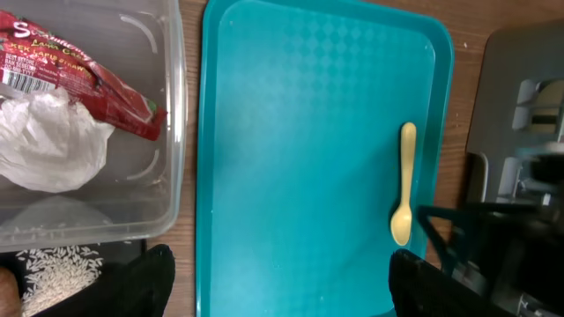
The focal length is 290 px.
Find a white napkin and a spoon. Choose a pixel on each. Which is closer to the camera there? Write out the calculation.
White napkin: at (54, 137), depth ≈ 21.5 cm
Spoon: at (400, 224), depth ≈ 37.7 cm
Compare the depths: 21.5 < 37.7
Closer to the camera: white napkin
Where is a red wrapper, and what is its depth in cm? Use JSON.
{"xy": [46, 65], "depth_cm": 22.8}
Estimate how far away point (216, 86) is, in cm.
28.8
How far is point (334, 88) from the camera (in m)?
0.328
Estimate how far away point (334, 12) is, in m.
0.311
